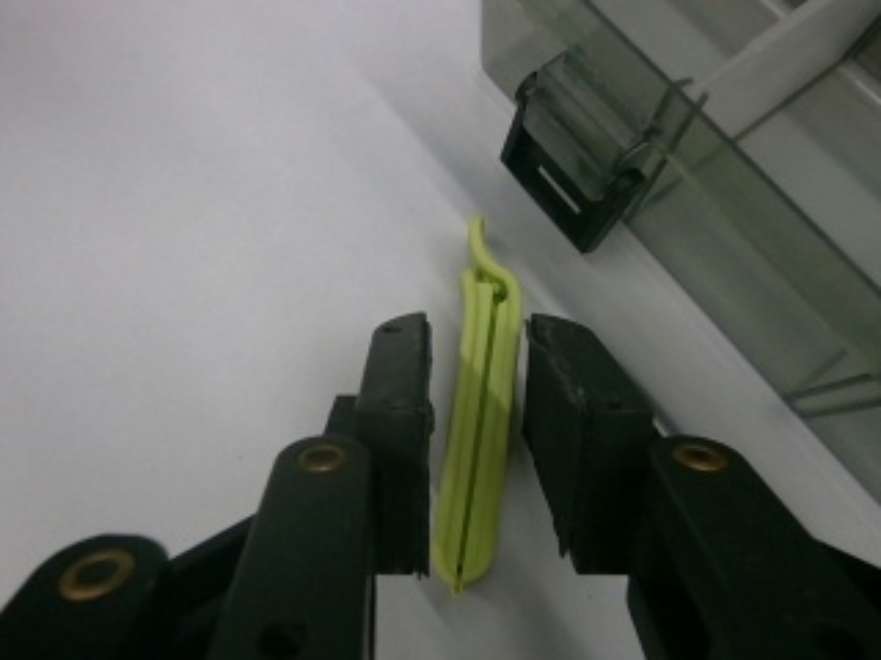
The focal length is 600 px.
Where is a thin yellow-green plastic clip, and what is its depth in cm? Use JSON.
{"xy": [466, 501], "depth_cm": 9.2}
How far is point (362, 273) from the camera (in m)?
0.12
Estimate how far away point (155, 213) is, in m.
0.13
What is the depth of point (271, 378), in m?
0.12
